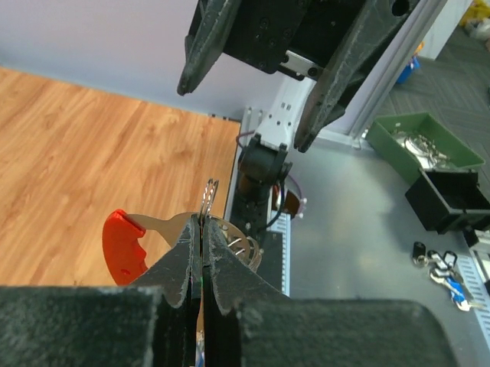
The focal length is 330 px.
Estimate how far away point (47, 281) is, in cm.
50.6
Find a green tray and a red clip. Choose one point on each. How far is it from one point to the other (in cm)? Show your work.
Green tray: pixel (418, 122), depth ≈ 89.8 cm
Red clip: pixel (125, 254), depth ≈ 19.6 cm
Difference across the image ≈ 66.9 cm
Depth difference = 89.8 - 19.6 = 70.2 cm
Straight-line distance = √(difference across the image² + depth difference²) = √(66.9² + 70.2²) = 97.0 cm
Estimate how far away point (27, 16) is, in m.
0.814
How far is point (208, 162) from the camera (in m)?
0.735
